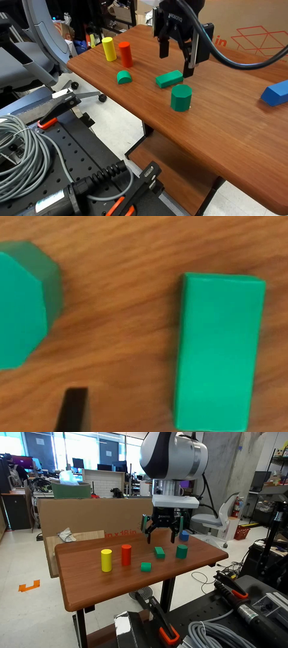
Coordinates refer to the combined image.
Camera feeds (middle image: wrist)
Of the spot at pixel (257, 404) and the plain green bar at (219, 352), the more distant from the viewpoint is the spot at pixel (257, 404).
The distance from the camera to the spot at pixel (89, 304) is 20.1 centimetres.
The distance from the camera to the spot at pixel (283, 344) is 20.8 centimetres.
The camera is separated from the spot at pixel (184, 379) by 19.0 centimetres.
The segment joining the plain green bar at (219, 352) and the spot at pixel (101, 373) has a length of 5.4 centimetres.
